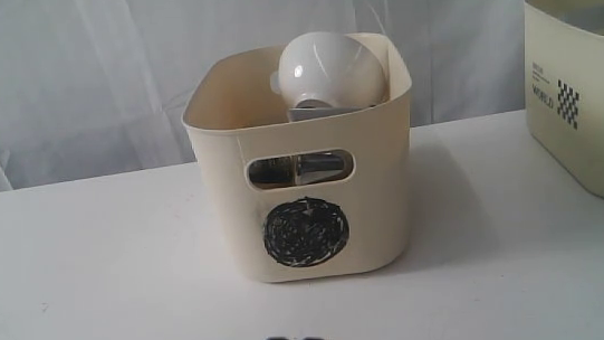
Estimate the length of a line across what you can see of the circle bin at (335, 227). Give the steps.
Real size ~ 15.4 cm
Edges: (204, 176), (408, 145)
Apparent size = sqrt((408 - 204)**2 + (176 - 145)**2) = 206 px
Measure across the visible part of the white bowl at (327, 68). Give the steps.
Real size ~ 10.2 cm
Edges: (278, 70), (382, 70)
Apparent size = 382 - 278 = 104 px
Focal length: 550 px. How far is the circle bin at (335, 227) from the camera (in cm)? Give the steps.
Distance from the camera = focal length * real size / apparent size = 550 * 15.4 / 206 = 41.1 cm
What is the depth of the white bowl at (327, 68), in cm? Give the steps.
Distance from the camera = focal length * real size / apparent size = 550 * 10.2 / 104 = 53.9 cm
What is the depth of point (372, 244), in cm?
43.3
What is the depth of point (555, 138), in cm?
54.5
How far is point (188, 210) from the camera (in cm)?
61.5
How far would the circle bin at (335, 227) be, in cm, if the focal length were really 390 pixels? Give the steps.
Distance from the camera = focal length * real size / apparent size = 390 * 15.4 / 206 = 29.2 cm
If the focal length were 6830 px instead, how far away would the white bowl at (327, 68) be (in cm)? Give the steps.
Distance from the camera = focal length * real size / apparent size = 6830 * 10.2 / 104 = 669.9 cm
